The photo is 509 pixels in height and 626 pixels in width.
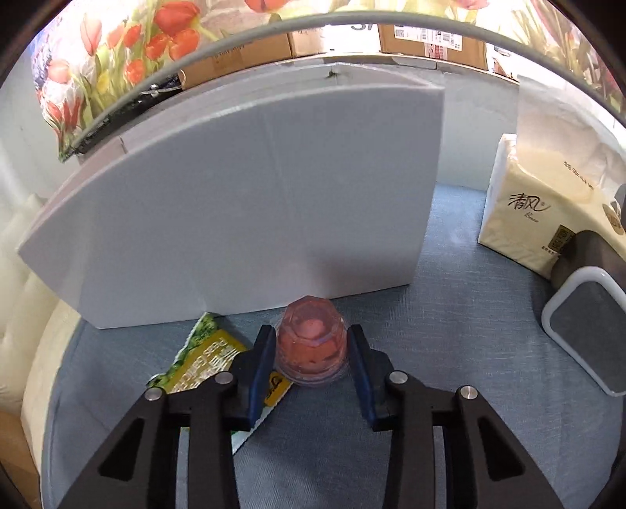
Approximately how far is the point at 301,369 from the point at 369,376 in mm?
47

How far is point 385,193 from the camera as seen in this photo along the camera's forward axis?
0.311ft

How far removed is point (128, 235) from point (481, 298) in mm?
216

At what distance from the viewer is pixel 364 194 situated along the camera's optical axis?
95mm

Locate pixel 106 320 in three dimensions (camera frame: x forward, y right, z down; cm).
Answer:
(15.7, -18.4, 4.6)

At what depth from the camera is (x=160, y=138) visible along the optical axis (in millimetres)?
64

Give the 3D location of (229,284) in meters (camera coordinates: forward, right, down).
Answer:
(0.133, -0.046, 0.008)

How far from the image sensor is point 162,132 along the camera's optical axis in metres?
0.215

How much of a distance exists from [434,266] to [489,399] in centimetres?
10.1

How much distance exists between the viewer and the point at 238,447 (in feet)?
0.336

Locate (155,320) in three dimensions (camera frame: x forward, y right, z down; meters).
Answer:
(0.159, -0.121, 0.039)

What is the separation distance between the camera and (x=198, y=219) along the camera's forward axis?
0.094m

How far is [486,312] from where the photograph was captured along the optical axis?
12.9 centimetres

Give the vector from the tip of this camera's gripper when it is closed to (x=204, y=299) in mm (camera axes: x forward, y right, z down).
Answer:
(13, -68, -18)

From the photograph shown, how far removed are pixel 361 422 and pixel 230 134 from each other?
0.467 ft

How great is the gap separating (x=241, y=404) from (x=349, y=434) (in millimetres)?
70

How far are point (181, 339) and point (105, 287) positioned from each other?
0.225 ft

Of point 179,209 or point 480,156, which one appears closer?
point 179,209

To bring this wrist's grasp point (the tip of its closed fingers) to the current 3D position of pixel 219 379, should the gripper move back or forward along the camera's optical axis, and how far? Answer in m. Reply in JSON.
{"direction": "back", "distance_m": 0.053}

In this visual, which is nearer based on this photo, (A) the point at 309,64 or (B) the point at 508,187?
(B) the point at 508,187

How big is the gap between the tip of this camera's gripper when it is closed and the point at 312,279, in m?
0.032

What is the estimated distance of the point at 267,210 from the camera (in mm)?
96

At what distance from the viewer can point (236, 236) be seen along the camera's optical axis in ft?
0.346

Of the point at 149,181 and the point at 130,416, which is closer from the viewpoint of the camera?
the point at 130,416

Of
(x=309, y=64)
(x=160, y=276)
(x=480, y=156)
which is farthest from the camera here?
(x=480, y=156)

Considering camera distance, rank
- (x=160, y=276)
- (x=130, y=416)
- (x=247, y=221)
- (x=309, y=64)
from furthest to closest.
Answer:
(x=309, y=64) > (x=160, y=276) > (x=247, y=221) > (x=130, y=416)

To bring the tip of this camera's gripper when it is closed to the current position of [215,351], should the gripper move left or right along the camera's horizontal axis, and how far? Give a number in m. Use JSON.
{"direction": "left", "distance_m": 0.056}
